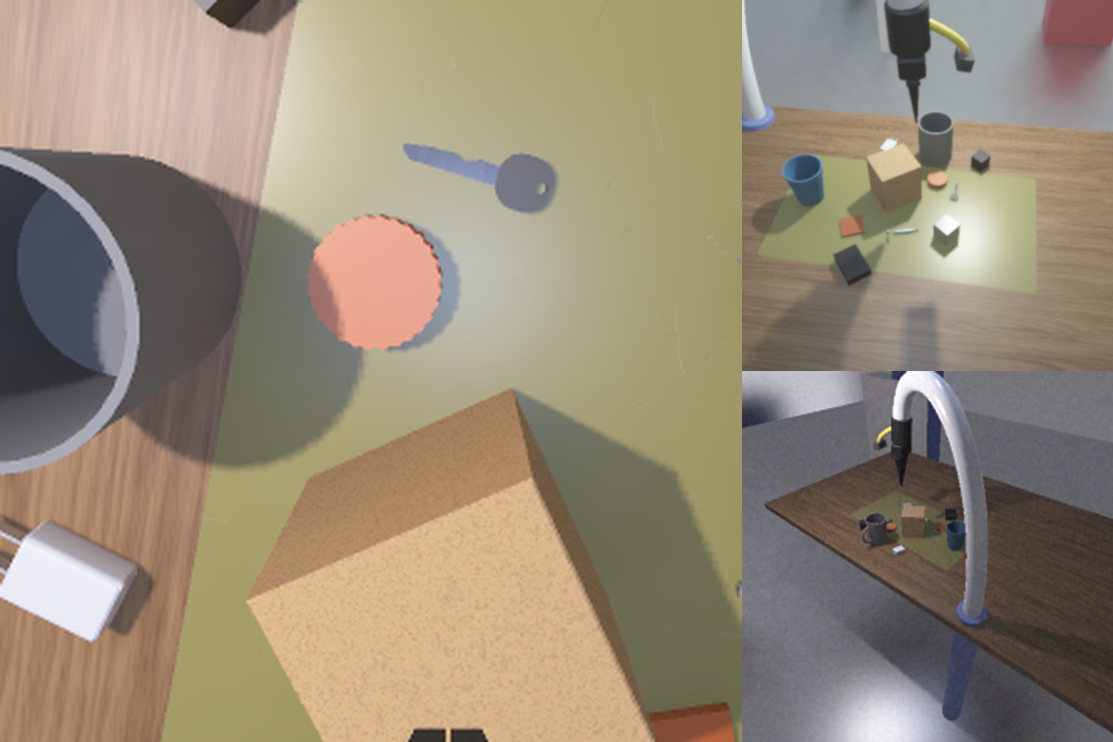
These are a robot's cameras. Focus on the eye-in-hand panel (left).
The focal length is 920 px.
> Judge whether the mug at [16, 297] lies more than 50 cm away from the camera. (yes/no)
no
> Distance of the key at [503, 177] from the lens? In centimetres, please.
approx. 30.0 cm
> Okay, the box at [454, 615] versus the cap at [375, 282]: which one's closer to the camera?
the box
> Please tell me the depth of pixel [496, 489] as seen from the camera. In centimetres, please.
approx. 22.6 cm
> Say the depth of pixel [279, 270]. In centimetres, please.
approx. 31.7 cm
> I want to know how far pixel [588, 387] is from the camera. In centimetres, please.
approx. 31.5 cm
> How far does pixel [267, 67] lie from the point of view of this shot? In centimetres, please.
approx. 30.4 cm
